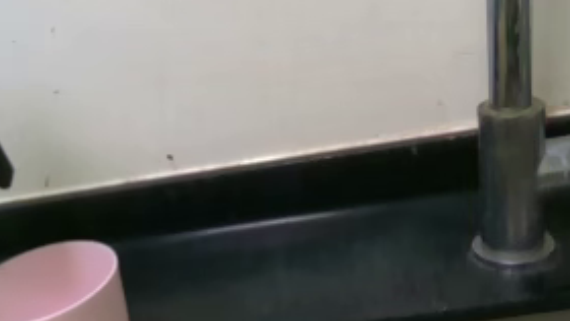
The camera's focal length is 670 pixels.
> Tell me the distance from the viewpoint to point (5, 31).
49 centimeters
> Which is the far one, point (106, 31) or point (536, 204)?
point (106, 31)
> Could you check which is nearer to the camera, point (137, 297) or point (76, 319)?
point (76, 319)
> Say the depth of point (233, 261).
48 centimeters
